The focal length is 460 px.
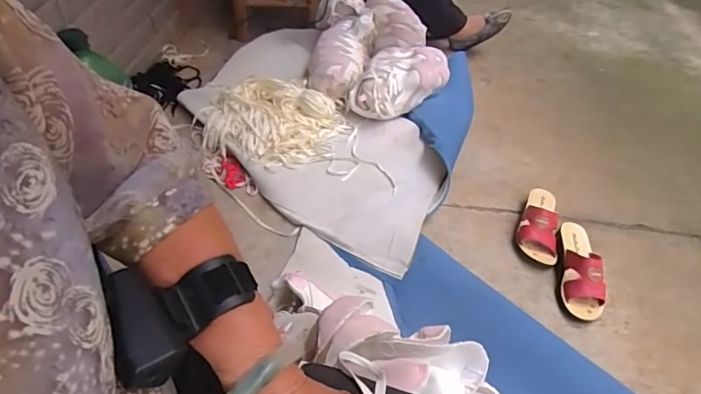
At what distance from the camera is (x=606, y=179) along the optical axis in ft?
3.975

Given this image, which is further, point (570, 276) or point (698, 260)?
point (698, 260)

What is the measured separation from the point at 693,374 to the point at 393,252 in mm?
584

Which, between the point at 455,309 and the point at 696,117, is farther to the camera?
the point at 696,117

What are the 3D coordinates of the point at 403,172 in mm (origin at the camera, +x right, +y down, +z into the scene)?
(127, -59, 1113)

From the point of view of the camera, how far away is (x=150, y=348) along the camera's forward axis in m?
0.259

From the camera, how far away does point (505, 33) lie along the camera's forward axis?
1668 mm

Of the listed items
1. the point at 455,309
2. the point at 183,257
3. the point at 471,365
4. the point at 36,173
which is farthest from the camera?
the point at 455,309

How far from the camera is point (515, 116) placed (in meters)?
1.401

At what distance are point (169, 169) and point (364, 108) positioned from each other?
3.234 feet

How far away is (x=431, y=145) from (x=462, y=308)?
427mm

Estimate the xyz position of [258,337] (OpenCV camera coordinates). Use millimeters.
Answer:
(-57, 87, 285)

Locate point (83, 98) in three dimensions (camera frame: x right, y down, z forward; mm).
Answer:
(-153, -57, 264)

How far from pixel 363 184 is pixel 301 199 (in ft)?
0.506

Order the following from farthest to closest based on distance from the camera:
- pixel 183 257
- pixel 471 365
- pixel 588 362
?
pixel 588 362 > pixel 471 365 > pixel 183 257

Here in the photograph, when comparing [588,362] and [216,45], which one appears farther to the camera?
[216,45]

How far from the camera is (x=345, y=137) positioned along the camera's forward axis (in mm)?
1227

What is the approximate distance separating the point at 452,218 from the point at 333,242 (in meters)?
0.292

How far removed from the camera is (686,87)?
1.536 m

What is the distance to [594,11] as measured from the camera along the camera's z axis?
2.091m

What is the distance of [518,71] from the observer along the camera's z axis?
1548 mm

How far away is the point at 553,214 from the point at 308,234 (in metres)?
0.532

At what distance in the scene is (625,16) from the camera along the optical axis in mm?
2020
